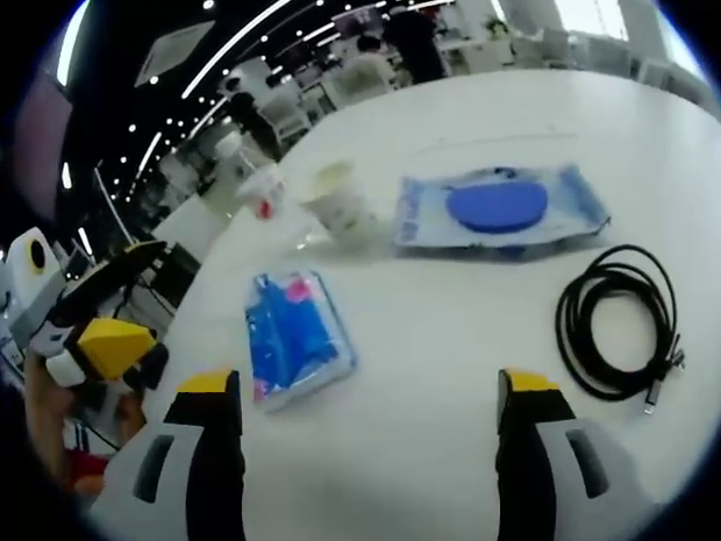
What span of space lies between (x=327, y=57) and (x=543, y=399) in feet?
12.224

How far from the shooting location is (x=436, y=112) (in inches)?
17.44

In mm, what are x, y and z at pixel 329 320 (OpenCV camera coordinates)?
(-28, 45, 217)

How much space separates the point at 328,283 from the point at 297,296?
3.6 centimetres

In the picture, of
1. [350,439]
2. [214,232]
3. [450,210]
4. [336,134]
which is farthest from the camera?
[214,232]

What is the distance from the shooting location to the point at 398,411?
0.490ft

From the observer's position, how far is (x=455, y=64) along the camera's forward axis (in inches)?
77.15

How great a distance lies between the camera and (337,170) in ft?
0.780

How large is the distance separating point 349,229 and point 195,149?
534.9 cm

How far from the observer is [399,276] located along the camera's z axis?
0.729ft

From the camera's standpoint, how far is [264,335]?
0.231 m

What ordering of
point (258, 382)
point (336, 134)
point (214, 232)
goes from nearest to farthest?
point (258, 382) < point (336, 134) < point (214, 232)

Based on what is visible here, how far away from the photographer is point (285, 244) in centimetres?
35.0

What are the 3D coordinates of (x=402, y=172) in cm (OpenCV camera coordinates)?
(6.0, -14.0, 33.1)

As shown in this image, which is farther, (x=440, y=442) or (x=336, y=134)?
(x=336, y=134)

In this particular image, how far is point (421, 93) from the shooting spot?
1.964ft

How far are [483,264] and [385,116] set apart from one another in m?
0.534

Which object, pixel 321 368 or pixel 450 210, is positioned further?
pixel 450 210

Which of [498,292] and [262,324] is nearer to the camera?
[498,292]

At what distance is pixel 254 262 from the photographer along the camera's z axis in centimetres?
36.5

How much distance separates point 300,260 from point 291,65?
3.543m

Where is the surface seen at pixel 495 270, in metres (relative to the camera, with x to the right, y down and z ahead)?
(0.110, 0.000, 0.180)

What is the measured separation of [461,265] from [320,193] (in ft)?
0.473
